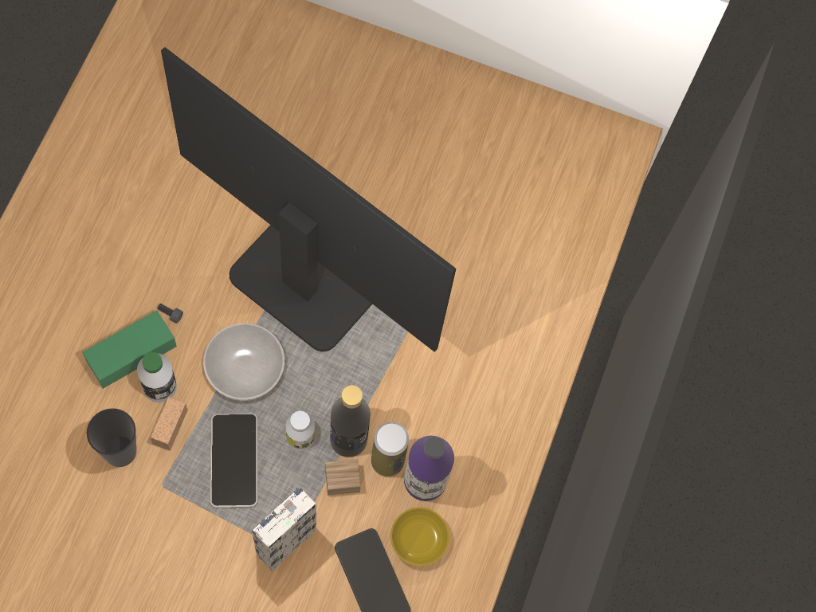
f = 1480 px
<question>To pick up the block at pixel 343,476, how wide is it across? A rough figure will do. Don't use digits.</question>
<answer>Five centimetres.</answer>
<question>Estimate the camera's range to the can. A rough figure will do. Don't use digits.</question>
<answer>Two hundred twenty-two centimetres.</answer>
